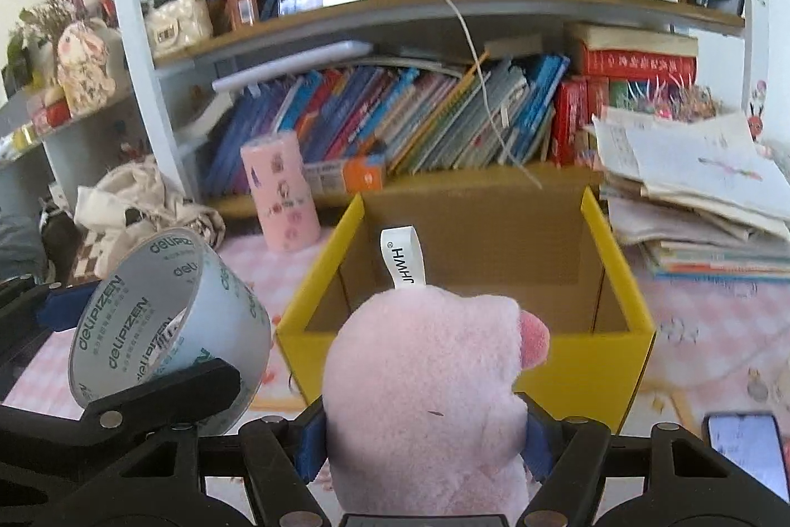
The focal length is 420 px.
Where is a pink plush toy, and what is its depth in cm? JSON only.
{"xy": [431, 393], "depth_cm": 10.5}
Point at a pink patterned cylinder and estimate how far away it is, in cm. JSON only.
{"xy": [280, 192], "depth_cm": 53.0}
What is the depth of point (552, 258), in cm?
43.2
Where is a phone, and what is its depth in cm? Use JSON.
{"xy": [749, 455], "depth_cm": 23.8}
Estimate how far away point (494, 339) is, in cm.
11.2
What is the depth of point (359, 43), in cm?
49.9
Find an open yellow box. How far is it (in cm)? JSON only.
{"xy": [582, 371], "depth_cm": 24.5}
